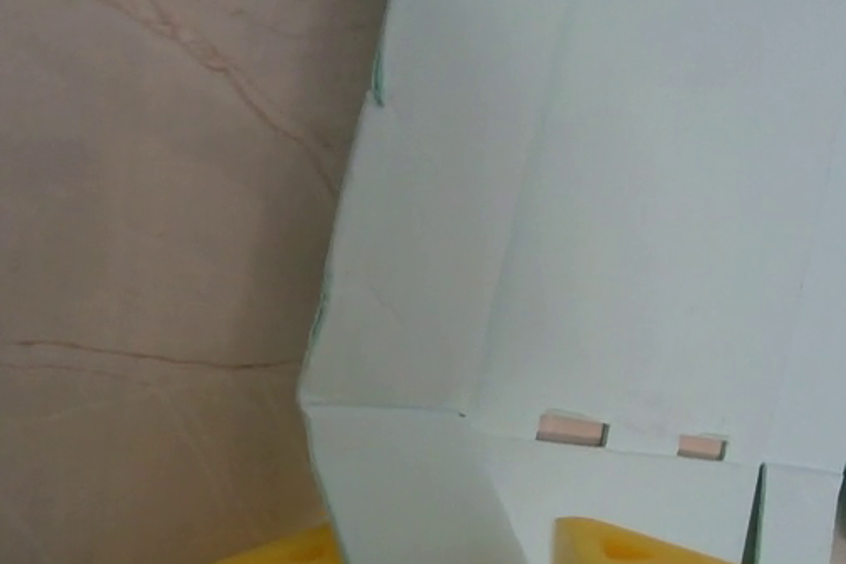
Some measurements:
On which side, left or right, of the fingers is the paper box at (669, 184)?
Right.

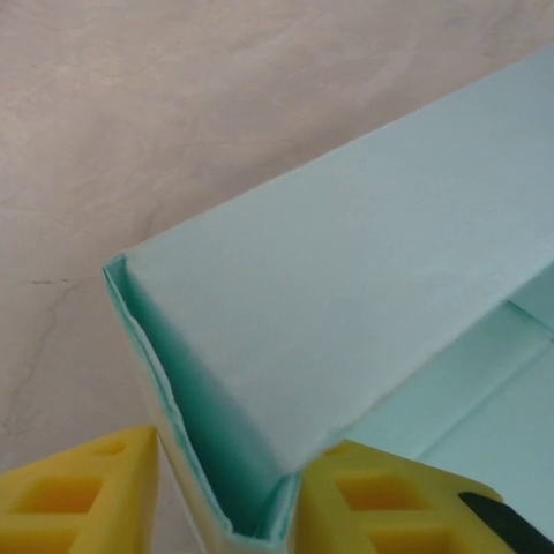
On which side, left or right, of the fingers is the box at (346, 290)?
Right.

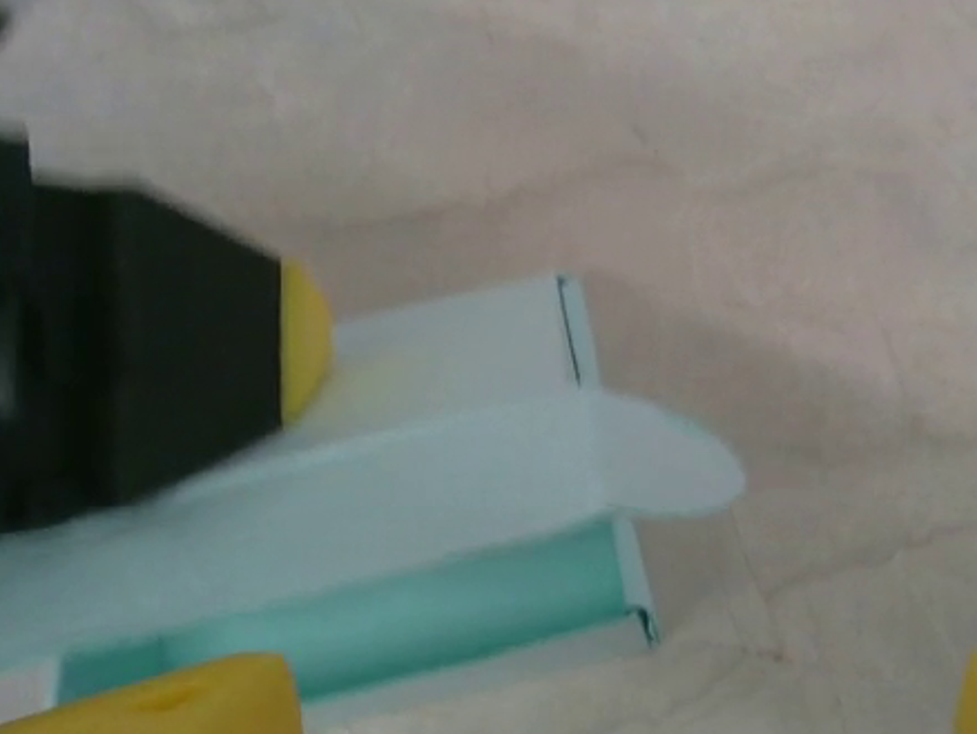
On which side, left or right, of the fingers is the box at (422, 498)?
Left.

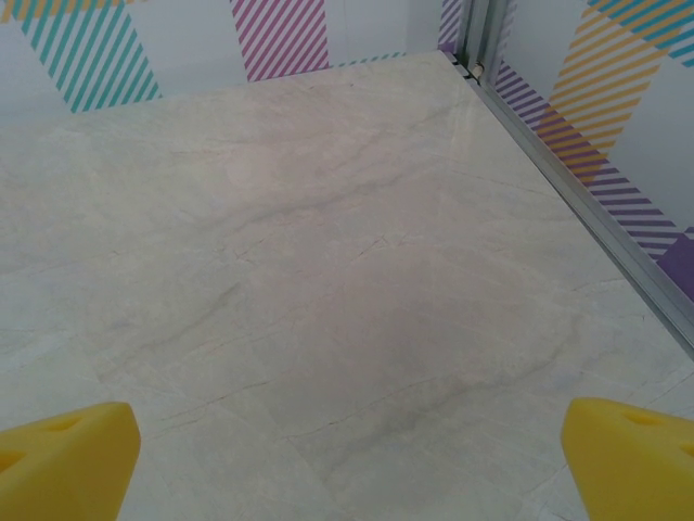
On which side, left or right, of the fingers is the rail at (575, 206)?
Right.

